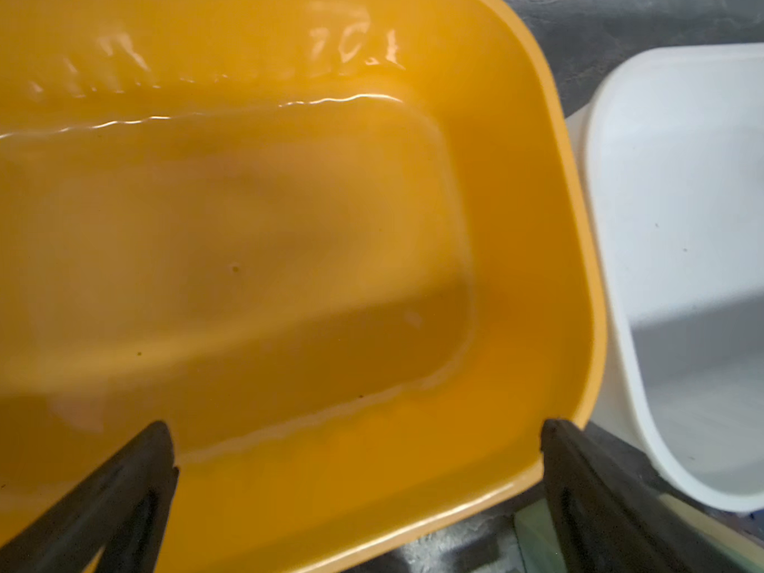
Relative to the gripper, the yellow bin at pixel (x=205, y=195) is on the left.
Pointing the TCP at the white storage box at pixel (x=728, y=146) means moving it in the image up.
To be aimed dead at the yellow bin at pixel (x=205, y=195), I should move in my camera view up.
I need to move sideways to line up with the white storage box at pixel (x=728, y=146), and the move is 9 inches right.
The forward offset of the white storage box at pixel (x=728, y=146) from the gripper's fingertips along the gripper's axis is 7 inches.
The range from the camera to the yellow bin at pixel (x=205, y=195) is 6 inches.
